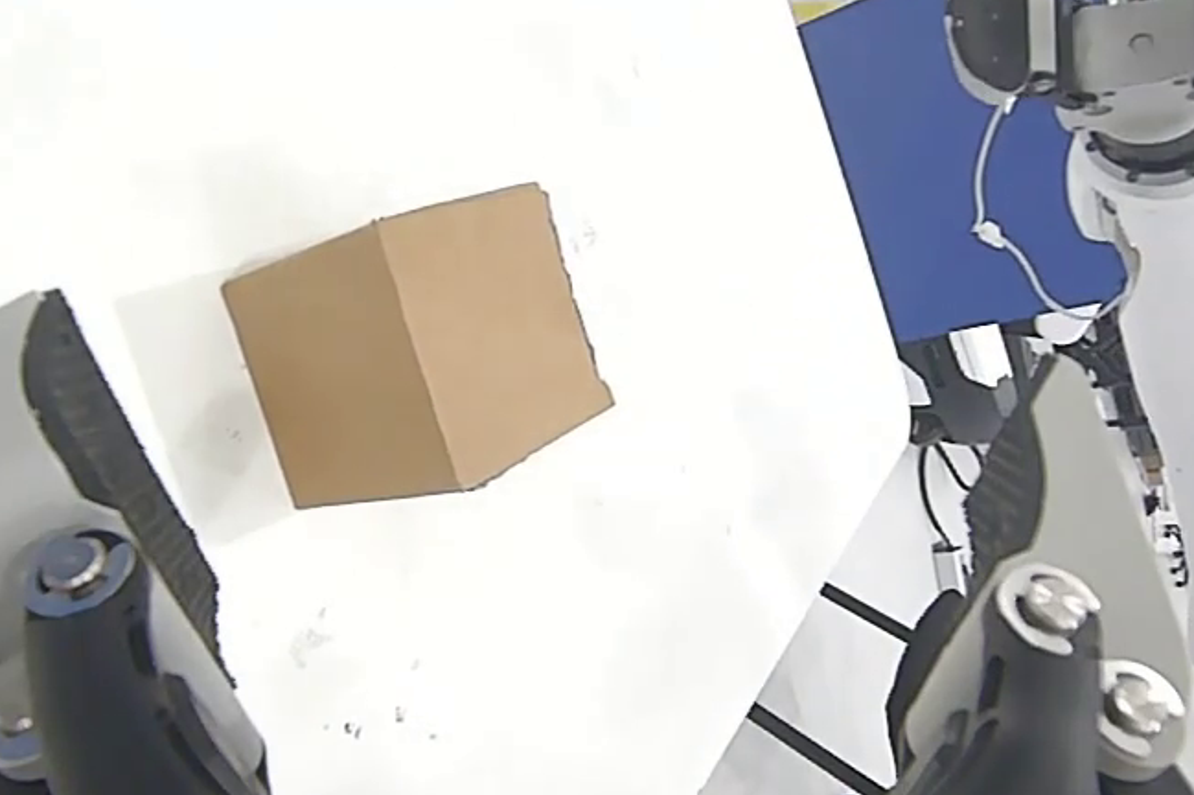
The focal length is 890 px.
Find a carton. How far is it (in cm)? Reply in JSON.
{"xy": [422, 367], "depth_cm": 25.6}
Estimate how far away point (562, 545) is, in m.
0.400
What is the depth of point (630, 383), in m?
0.468
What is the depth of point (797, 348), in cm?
63.9
